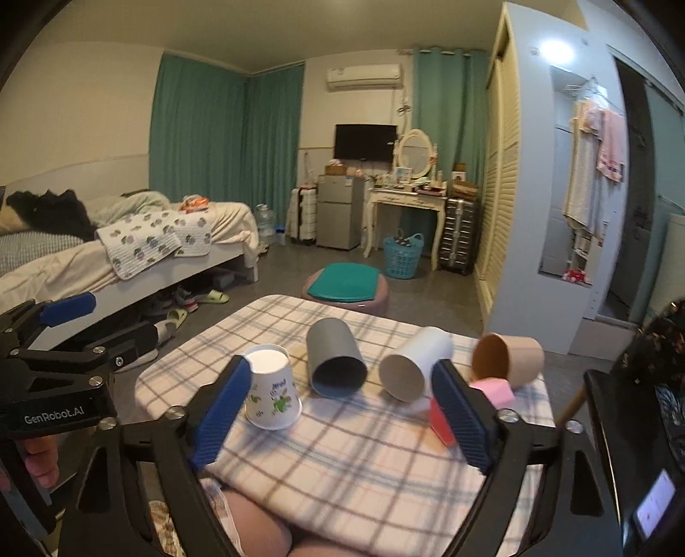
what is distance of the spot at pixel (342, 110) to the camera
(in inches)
about 104.7 inches

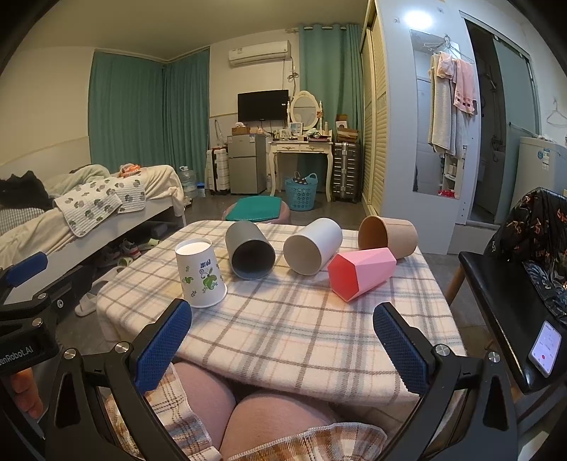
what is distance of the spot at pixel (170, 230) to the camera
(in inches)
about 72.4 inches

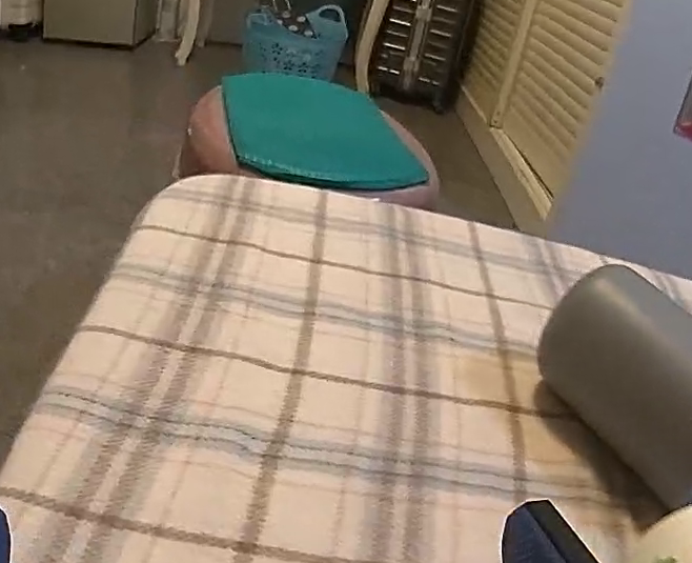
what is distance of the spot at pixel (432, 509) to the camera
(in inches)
about 9.0 inches

